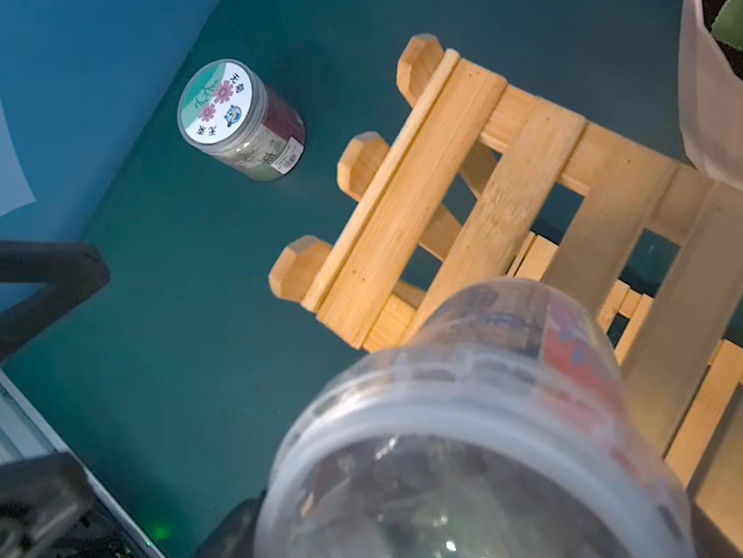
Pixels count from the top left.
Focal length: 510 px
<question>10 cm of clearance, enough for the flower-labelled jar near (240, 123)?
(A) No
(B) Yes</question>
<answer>(B) Yes</answer>
